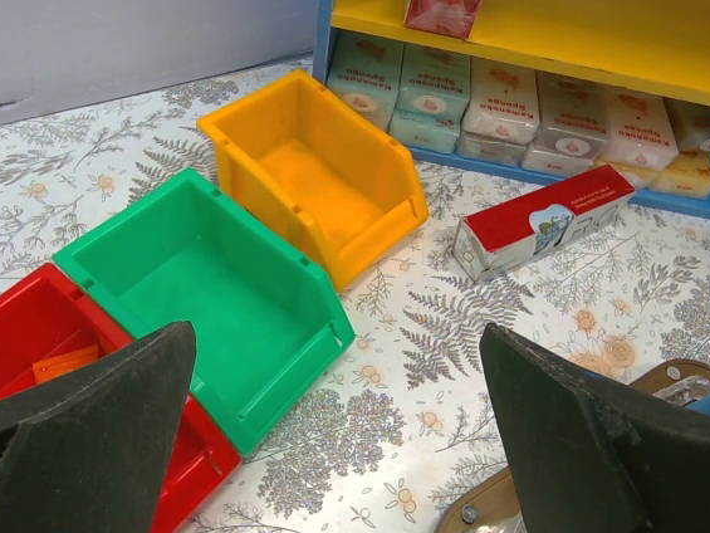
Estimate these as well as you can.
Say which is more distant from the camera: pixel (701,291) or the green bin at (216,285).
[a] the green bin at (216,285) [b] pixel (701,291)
[b]
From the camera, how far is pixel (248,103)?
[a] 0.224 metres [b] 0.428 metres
[b]
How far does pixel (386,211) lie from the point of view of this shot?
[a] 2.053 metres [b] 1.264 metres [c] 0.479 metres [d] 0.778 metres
[c]
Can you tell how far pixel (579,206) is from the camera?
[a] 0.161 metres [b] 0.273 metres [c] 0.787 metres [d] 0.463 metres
[d]
